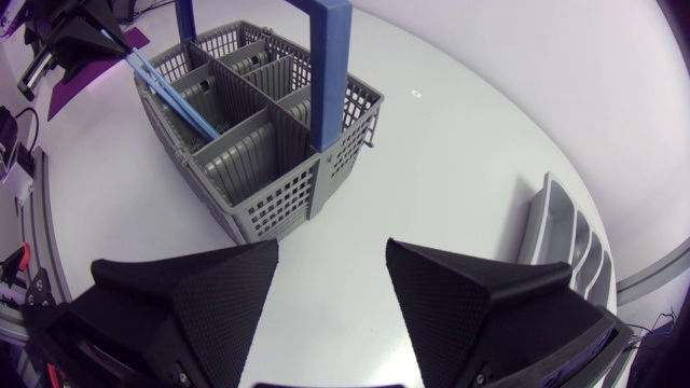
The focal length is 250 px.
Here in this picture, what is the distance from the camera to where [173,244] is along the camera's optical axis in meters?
0.21

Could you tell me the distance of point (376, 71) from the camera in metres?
0.42

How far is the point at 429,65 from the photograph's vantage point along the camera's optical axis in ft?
1.56

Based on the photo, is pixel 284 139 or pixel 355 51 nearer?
pixel 284 139

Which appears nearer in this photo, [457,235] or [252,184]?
[252,184]

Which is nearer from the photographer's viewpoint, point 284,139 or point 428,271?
point 428,271

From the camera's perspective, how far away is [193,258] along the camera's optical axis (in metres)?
0.06

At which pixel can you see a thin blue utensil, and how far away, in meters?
(167, 95), 0.177 meters

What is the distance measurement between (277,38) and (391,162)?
0.20 metres

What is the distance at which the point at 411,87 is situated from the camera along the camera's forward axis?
41.0 centimetres

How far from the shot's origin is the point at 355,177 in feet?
0.95

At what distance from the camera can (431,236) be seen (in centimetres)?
26.3

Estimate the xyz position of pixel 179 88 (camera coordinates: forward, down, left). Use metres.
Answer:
(0.190, -0.090, 0.150)

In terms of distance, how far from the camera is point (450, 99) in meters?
0.41

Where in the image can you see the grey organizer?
[561, 231]

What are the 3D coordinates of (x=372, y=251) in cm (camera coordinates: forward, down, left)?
(24.5, 7.3, -3.8)

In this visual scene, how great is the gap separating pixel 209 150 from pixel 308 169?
0.233ft

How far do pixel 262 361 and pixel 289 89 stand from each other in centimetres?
27.5

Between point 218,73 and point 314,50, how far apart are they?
0.500 ft
